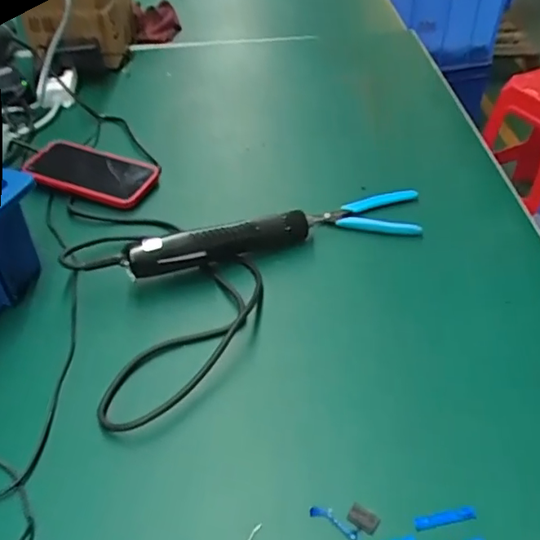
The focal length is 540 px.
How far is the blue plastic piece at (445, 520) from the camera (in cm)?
38.0
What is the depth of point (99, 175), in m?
0.700
